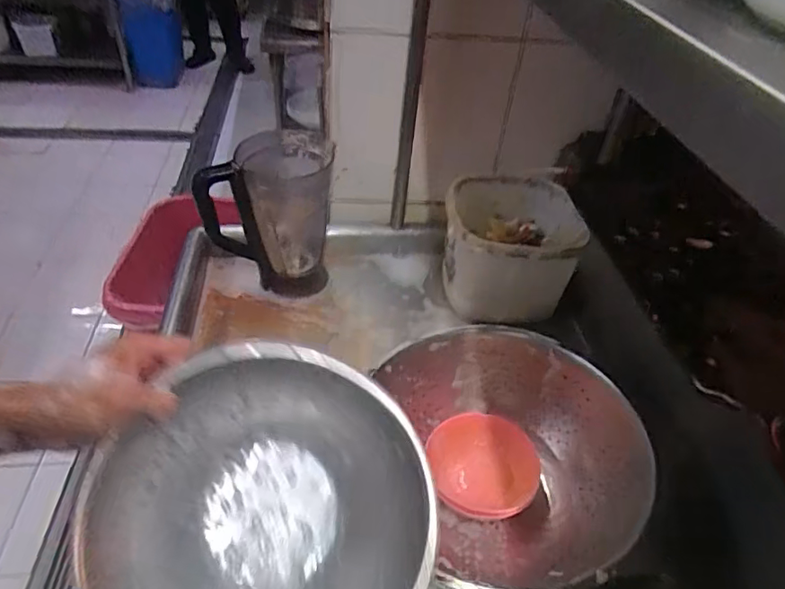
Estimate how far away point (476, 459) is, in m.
0.672
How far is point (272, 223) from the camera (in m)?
0.854
